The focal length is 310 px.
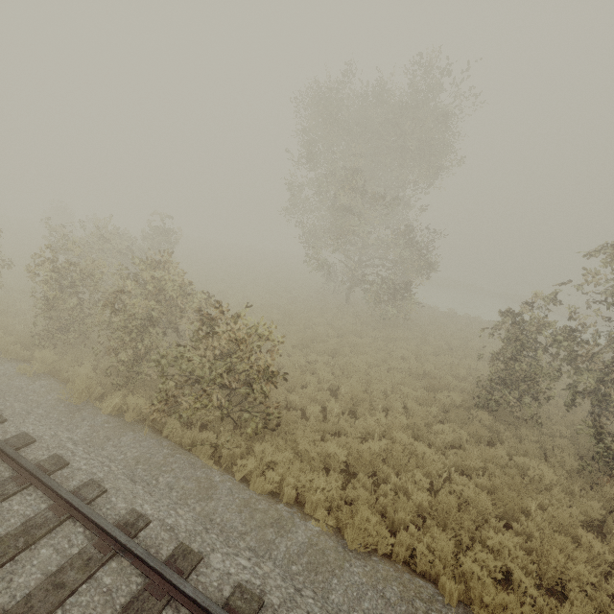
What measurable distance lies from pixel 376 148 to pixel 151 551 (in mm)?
19669

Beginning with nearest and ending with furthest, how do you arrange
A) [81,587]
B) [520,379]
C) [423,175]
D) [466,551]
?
[81,587] → [466,551] → [520,379] → [423,175]

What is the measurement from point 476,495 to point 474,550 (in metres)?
1.40

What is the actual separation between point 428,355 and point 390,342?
1948 millimetres

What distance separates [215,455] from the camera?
276 inches

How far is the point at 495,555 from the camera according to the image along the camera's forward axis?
565 cm

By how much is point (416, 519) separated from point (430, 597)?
1711mm

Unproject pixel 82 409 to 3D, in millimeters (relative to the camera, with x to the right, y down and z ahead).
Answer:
(-5307, 2410, 7242)

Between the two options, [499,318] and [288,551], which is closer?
[288,551]

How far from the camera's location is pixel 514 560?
18.1 feet

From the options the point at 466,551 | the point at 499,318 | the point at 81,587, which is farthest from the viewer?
the point at 499,318

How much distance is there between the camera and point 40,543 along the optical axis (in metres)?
4.25

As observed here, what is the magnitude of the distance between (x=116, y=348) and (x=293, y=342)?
6.97 meters

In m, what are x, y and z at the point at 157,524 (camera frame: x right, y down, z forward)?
(-2.31, 3.36, 4.75)

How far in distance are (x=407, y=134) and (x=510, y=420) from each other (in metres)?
14.0

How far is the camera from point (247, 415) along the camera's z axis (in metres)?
7.48

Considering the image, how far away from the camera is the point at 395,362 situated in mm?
12945

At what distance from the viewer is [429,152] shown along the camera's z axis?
17.0 m

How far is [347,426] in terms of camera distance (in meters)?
8.68

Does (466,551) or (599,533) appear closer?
(466,551)
